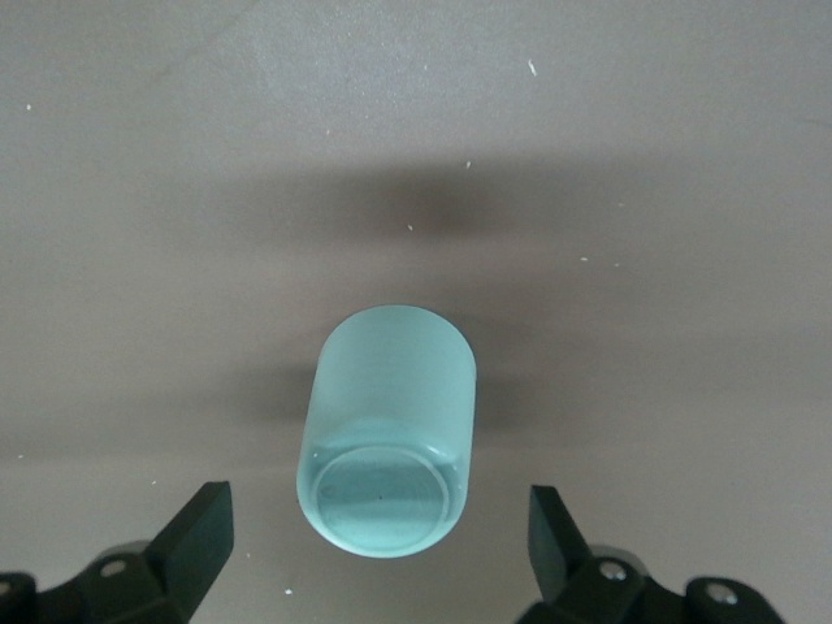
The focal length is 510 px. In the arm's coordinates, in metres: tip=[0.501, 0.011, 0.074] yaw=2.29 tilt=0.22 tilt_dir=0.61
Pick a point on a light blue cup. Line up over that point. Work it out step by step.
Light blue cup: pixel (385, 451)
Going straight down, the gripper lands at: (386, 497)
Gap right in the image: about 0.001 m
Gap up in the image: about 0.019 m
Image right, in the arm's axes = (cos(yaw), sin(yaw)) = (cos(2.29), sin(2.29)) = (-0.659, 0.752)
Image up, in the arm's axes = (-sin(yaw), cos(yaw)) = (-0.752, -0.659)
Move = gap right * image right + gap up * image up = 0.001 * (-0.659, 0.752) + 0.019 * (-0.752, -0.659) = (-0.015, -0.012) m
Target = tip + move = (0.501, 0.011) + (-0.015, -0.012) = (0.486, -0.001) m
Length of the move = sqrt((-0.015)^2 + (-0.012)^2) = 0.019 m
Already lined up (within 0.02 m)? 0.019 < 0.02, so yes
